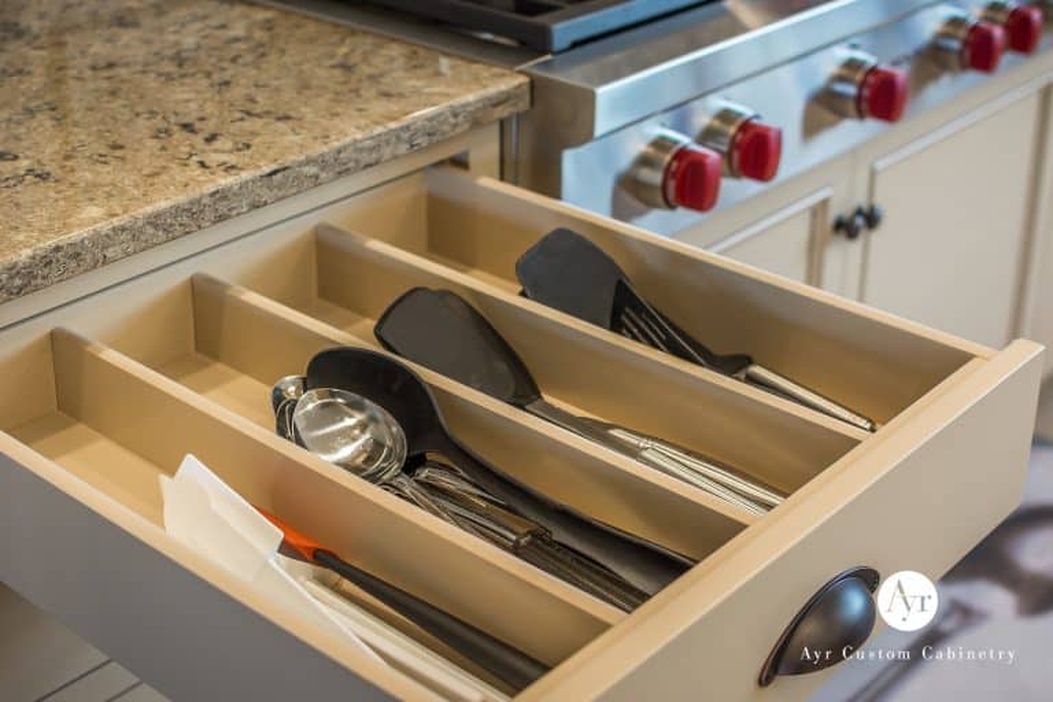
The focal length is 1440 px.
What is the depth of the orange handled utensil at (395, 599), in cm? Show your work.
Endpoints: (261, 512), (544, 674)
Actual size ≈ 15.6 cm
Apparent size = √((544 − 261)² + (674 − 512)²) = 326 px
Depth = focal length × actual size ÷ apparent size = 1440 × 15.6 ÷ 326 = 68.9 cm
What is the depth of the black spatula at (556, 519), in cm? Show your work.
Endpoints: (318, 351), (673, 580)
Actual size ≈ 23.8 cm
Apparent size = √((673 − 318)² + (580 − 351)²) = 422 px
Depth = focal length × actual size ÷ apparent size = 1440 × 23.8 ÷ 422 = 81.2 cm
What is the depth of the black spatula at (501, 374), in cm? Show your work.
Endpoints: (378, 318), (780, 496)
Actual size ≈ 28.3 cm
Apparent size = √((780 − 378)² + (496 − 318)²) = 440 px
Depth = focal length × actual size ÷ apparent size = 1440 × 28.3 ÷ 440 = 92.6 cm
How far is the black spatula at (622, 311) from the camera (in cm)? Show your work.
Endpoints: (517, 281), (874, 424)
Actual size ≈ 25.9 cm
Apparent size = √((874 − 517)² + (424 − 281)²) = 385 px
Depth = focal length × actual size ÷ apparent size = 1440 × 25.9 ÷ 385 = 96.9 cm
